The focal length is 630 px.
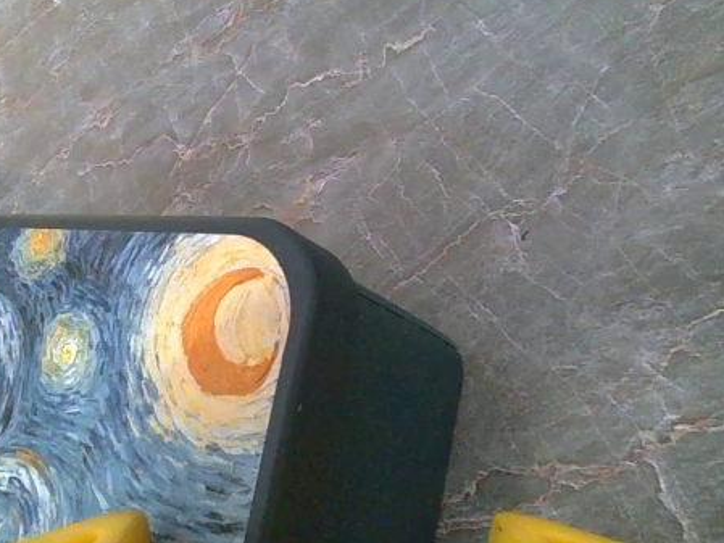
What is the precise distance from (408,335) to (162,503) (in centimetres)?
5.4

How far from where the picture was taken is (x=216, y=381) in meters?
0.093

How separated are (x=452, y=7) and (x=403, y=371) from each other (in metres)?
0.118

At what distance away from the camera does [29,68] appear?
0.963ft

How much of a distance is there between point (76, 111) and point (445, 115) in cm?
17.1

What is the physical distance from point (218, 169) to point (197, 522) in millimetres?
147

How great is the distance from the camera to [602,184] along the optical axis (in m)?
0.152

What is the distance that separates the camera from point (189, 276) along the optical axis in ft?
0.333

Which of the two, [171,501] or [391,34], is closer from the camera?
[171,501]

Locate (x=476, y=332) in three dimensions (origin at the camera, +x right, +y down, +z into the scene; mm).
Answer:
(28, 15, 155)

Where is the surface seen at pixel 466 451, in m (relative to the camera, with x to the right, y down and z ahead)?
(0.024, 0.043, 0.148)

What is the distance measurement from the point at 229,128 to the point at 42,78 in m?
0.129

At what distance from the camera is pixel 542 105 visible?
0.165 metres

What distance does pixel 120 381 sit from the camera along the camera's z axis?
4.03 inches

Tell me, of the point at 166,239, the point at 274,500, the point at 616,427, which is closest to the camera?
the point at 274,500

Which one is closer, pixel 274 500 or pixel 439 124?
pixel 274 500

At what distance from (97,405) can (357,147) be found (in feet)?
0.369

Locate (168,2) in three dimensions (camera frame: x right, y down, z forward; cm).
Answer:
(-7.8, -10.9, 25.5)

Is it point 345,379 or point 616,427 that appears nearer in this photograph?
point 345,379

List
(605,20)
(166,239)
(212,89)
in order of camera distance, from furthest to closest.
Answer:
(212,89) > (605,20) > (166,239)

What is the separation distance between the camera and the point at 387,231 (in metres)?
0.176

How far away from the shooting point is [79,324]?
11.1 centimetres

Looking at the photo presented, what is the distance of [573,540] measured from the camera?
0.267 feet
